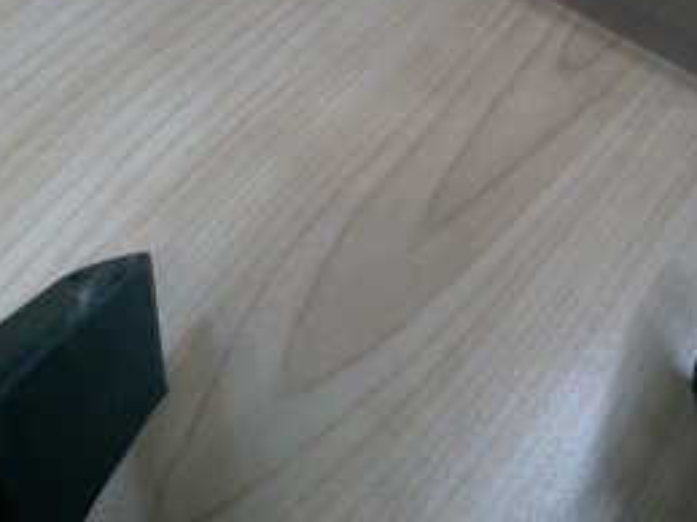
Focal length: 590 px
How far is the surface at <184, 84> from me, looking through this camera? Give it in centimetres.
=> around 12.6cm
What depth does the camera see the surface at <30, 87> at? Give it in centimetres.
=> around 12.8cm
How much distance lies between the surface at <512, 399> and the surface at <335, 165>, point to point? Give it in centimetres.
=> around 5.5cm
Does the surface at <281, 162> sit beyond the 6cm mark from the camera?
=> yes
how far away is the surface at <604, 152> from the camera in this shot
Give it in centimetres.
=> around 11.6cm
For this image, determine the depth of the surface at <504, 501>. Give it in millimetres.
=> around 88mm
